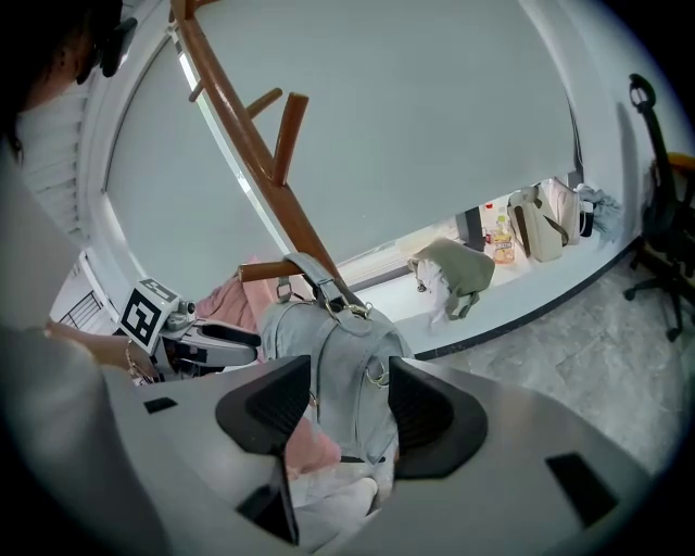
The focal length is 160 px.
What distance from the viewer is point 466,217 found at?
0.605 m

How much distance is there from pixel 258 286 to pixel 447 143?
0.901 meters

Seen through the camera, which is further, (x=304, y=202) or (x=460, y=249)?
(x=304, y=202)

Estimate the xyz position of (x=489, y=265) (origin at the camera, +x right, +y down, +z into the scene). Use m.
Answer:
(0.502, -0.040, 0.478)

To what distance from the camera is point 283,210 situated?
0.563 feet

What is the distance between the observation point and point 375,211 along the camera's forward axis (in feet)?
1.999

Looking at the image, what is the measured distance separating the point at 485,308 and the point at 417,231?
43.8cm

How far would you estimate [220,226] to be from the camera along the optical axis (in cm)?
68.0

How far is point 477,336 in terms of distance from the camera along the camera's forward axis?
0.646 meters

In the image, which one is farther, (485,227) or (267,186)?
(485,227)

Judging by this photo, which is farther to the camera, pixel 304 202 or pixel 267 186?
pixel 304 202

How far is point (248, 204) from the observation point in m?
0.623

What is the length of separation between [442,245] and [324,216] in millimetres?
475

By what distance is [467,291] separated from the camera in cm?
48.5

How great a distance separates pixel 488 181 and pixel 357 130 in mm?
548

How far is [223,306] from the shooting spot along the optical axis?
0.618 m

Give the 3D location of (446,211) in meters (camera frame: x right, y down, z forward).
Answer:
(0.398, -0.264, 0.577)
